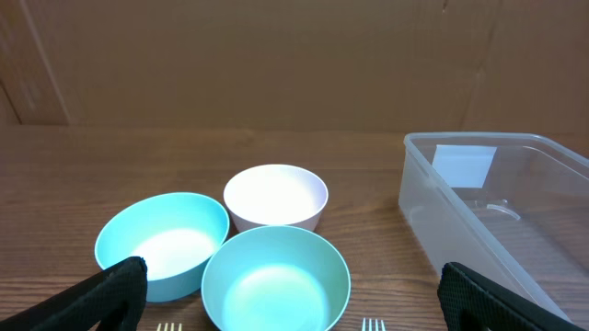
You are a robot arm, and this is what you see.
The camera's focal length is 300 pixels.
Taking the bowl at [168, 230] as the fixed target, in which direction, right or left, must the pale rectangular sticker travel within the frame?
Left
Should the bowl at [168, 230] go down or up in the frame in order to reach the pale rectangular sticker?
Up
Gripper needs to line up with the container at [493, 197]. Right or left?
Right
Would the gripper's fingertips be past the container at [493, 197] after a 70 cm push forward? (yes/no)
Yes
